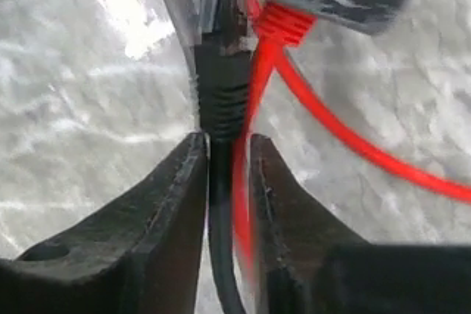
(1) Distance of the black plug near (224, 80) from the lens in centimetres?
Solution: 12.8cm
(2) Is my end effector aligned on the black plug near (224, 80) inside 1.2cm?
Solution: Nope
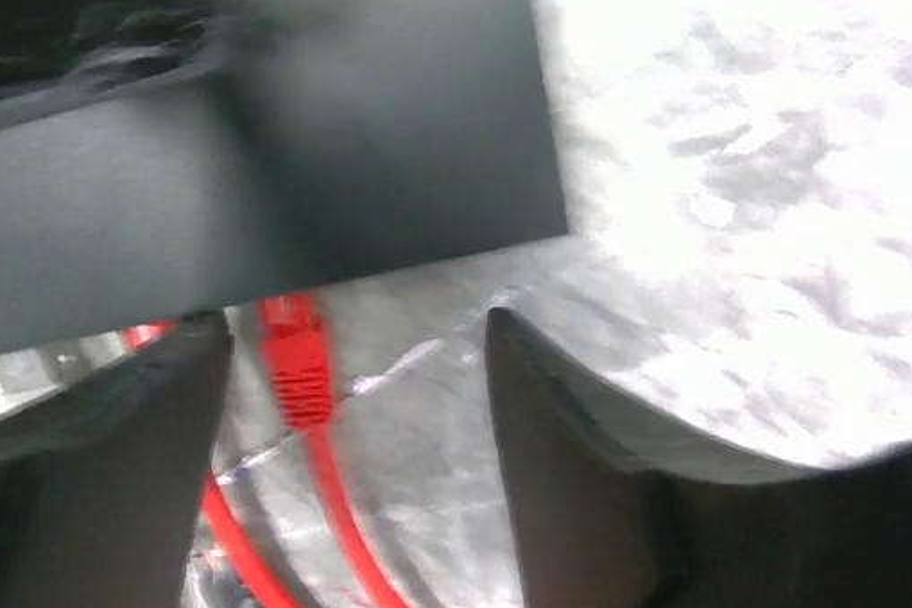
(3) Distance of the red plug near (298, 348) from the lens in centimetres?
Solution: 14.5cm
